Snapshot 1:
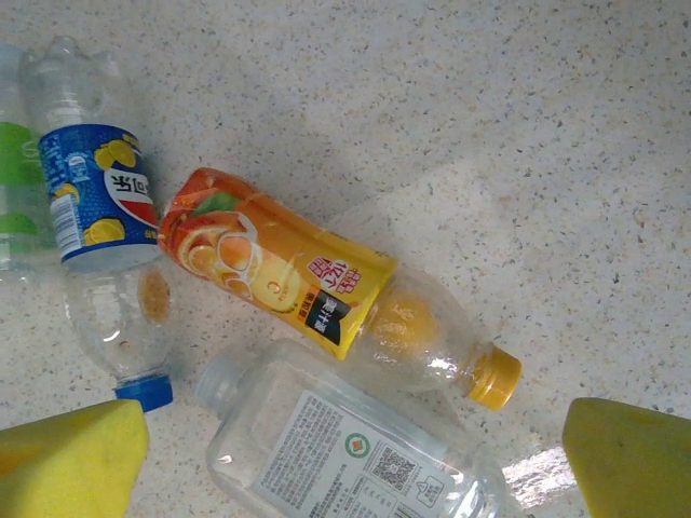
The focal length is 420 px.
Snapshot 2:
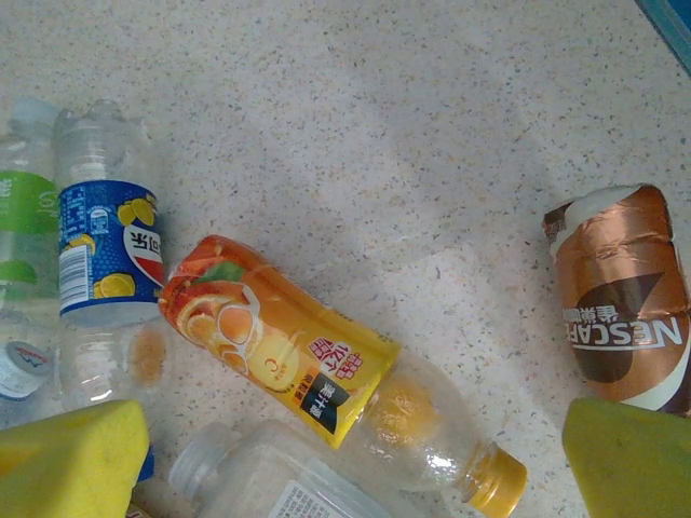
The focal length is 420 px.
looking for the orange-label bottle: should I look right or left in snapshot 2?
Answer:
Left.
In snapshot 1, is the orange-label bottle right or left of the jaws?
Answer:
Left.
